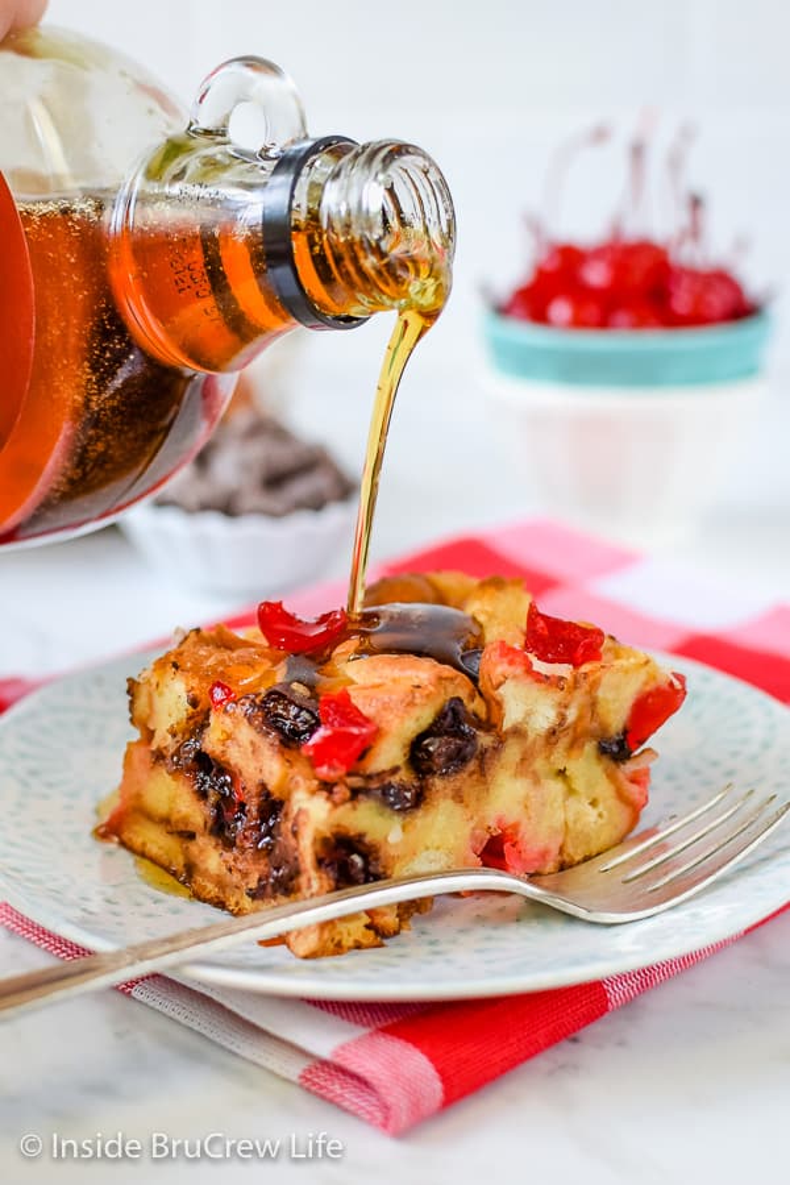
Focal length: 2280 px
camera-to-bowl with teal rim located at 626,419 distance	0.62 meters
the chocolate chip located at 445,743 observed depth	0.40 meters
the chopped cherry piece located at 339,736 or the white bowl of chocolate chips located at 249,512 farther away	the white bowl of chocolate chips
